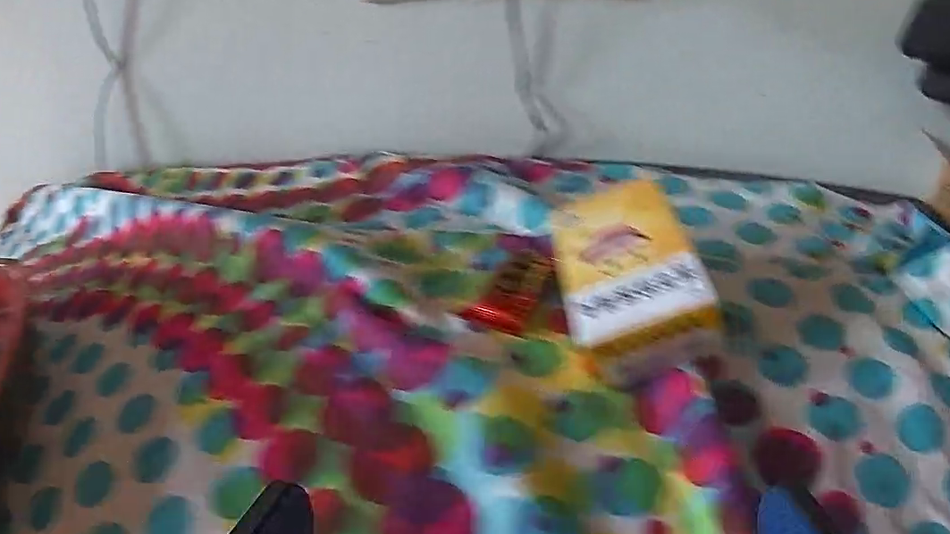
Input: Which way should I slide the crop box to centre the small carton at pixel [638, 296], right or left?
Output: right
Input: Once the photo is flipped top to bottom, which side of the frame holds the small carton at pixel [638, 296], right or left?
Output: right
